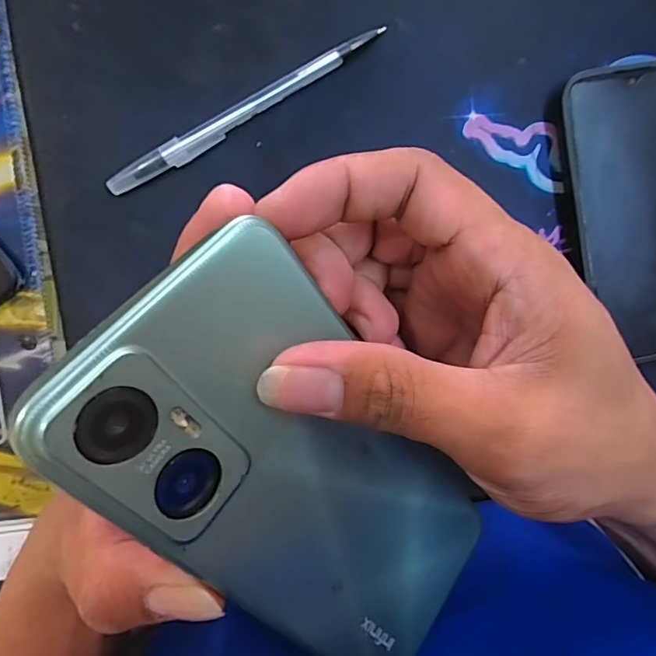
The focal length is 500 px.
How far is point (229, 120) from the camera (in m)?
0.245
